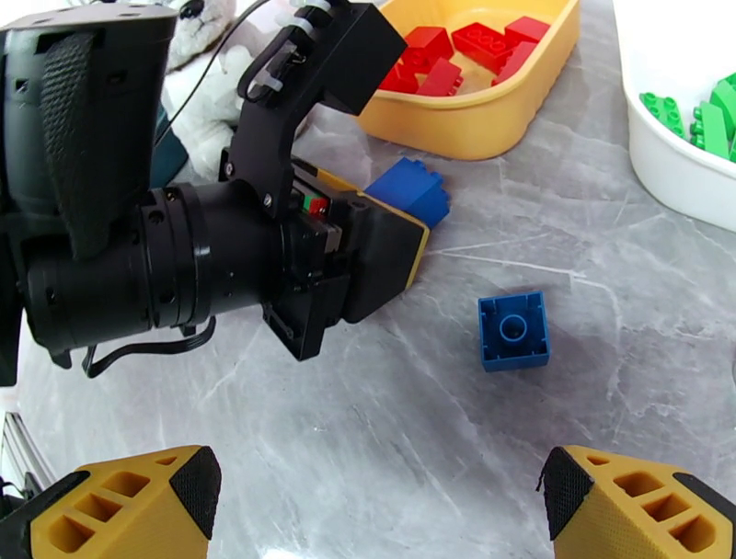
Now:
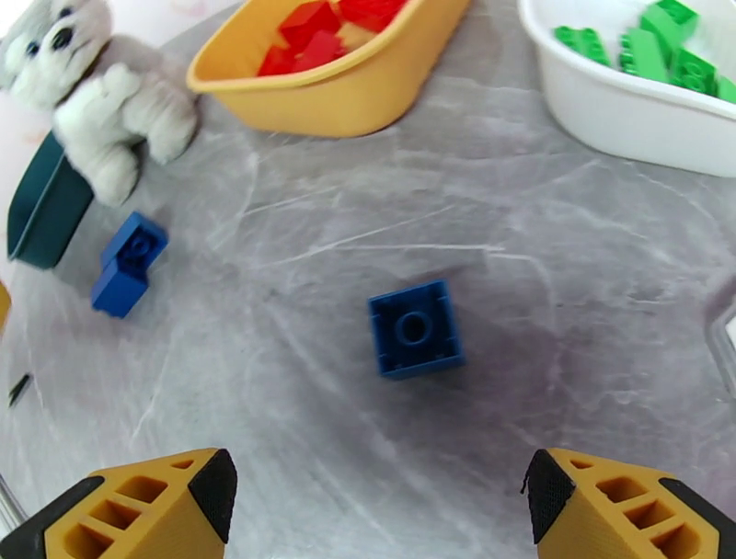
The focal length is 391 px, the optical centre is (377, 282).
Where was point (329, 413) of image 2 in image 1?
[422, 394]
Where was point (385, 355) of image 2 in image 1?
[486, 346]
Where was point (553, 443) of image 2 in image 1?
[605, 440]
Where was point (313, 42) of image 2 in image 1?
[435, 67]
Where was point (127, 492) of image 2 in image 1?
on the gripper
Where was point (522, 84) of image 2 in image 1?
[609, 138]
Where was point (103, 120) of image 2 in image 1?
[219, 96]
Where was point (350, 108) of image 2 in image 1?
[471, 136]
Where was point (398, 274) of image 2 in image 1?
[498, 284]
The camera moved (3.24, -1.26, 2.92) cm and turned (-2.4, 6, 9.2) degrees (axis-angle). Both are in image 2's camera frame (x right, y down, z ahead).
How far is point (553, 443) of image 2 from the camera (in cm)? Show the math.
Same point in image 1: (605, 440)
Lens distortion: too large to triangulate
Estimated depth ≈ 13.3 cm
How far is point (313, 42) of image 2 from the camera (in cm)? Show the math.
Same point in image 1: (435, 67)
Lens distortion: too large to triangulate
Estimated depth ≈ 21.2 cm
